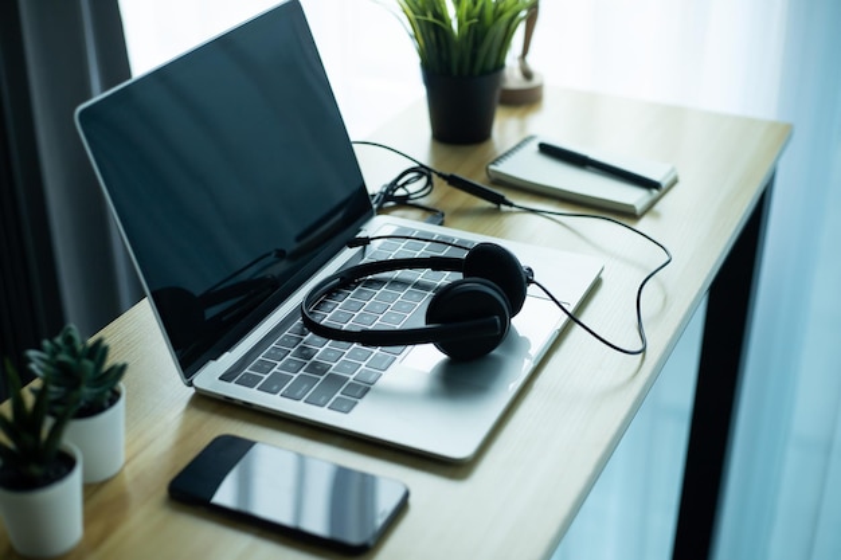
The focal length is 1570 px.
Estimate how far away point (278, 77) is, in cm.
129.9
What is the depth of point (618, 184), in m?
1.460
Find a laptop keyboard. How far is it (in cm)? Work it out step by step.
Position in the image: (351, 309)
Opposite edges: (268, 392), (458, 239)
Apparent size = √((458 - 268)² + (392 - 239)²) = 244 px
Actual size ≈ 18.6 cm
Distance = focal length · actual size / apparent size = 1570 · 18.6 / 244 = 119.7 cm
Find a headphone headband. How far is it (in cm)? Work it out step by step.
Position in the image: (392, 335)
Opposite edges: (301, 302), (497, 318)
Apparent size = √((497 - 301)² + (318 - 302)²) = 197 px
Actual size ≈ 14.6 cm
Distance = focal length · actual size / apparent size = 1570 · 14.6 / 197 = 116.4 cm
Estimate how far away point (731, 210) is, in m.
1.424
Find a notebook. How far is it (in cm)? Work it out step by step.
Position in the image: (581, 177)
Opposite edges: (488, 164), (668, 188)
Apparent size = √((668 - 488)² + (188 - 164)²) = 182 px
Actual size ≈ 17.0 cm
Distance = focal length · actual size / apparent size = 1570 · 17.0 / 182 = 146.6 cm
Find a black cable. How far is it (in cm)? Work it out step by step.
Position in the image: (597, 216)
Opposite edges: (358, 141), (640, 302)
Apparent size = √((640 - 358)² + (302 - 141)²) = 325 px
Actual size ≈ 29.8 cm
Distance = focal length · actual size / apparent size = 1570 · 29.8 / 325 = 144.0 cm
